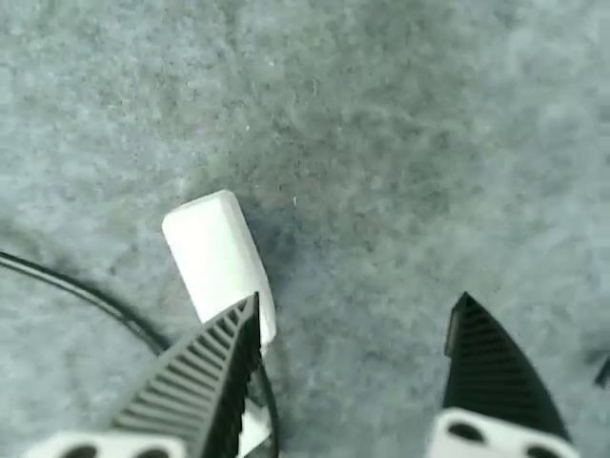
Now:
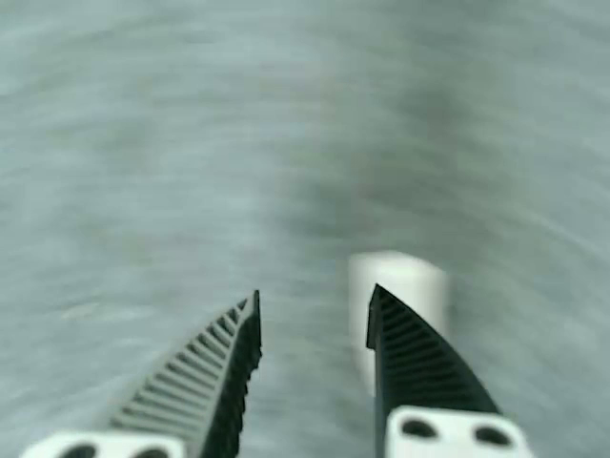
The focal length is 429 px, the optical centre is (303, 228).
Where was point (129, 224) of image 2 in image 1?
out of view
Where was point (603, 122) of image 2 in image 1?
out of view
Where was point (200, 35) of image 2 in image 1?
out of view
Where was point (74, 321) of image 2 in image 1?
out of view
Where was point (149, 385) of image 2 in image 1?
on the gripper
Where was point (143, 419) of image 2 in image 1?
on the gripper
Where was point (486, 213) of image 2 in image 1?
[283, 112]
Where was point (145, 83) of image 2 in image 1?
out of view
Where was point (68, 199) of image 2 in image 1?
out of view
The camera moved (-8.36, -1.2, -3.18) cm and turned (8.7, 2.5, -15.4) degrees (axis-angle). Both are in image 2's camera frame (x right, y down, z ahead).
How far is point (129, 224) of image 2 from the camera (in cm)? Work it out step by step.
In image 1: out of view, so can't triangulate
Depth by eye: about 16.9 cm
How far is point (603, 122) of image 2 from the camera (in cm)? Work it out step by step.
In image 1: out of view, so can't triangulate
Depth by eye: about 18.6 cm
